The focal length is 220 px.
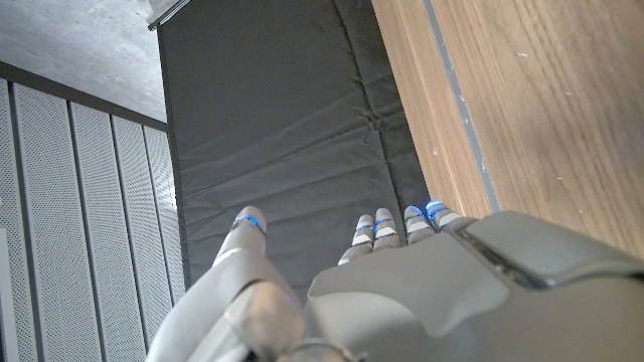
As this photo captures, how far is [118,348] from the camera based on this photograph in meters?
1.110

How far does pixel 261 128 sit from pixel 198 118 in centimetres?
29.0

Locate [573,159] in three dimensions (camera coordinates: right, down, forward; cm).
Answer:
(15.5, -1.9, 13.8)

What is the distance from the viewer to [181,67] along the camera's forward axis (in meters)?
0.914

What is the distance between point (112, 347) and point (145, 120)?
4.356ft

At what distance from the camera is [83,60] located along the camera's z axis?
3.647 ft

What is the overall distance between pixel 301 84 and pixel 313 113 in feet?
0.328

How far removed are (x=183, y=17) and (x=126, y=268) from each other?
1.226 metres

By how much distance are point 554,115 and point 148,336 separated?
5.809 feet

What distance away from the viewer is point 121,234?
4.189ft

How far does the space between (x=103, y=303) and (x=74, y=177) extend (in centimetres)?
61.1

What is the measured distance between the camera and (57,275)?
98.8 centimetres

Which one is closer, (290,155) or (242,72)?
(290,155)

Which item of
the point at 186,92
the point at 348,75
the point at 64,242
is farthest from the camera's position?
the point at 64,242

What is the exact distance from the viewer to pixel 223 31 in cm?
85.2

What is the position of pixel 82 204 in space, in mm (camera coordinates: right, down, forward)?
(-1244, 59, 1151)

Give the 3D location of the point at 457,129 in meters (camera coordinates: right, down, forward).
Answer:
(0.169, -0.073, 0.280)

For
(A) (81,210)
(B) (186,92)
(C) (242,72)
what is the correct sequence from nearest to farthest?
(C) (242,72) → (B) (186,92) → (A) (81,210)

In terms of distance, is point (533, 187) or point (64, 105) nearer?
point (533, 187)

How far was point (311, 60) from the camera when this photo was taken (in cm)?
71.0

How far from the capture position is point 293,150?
0.717 meters

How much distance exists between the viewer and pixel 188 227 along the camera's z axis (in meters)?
0.822

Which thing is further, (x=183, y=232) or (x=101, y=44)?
(x=101, y=44)
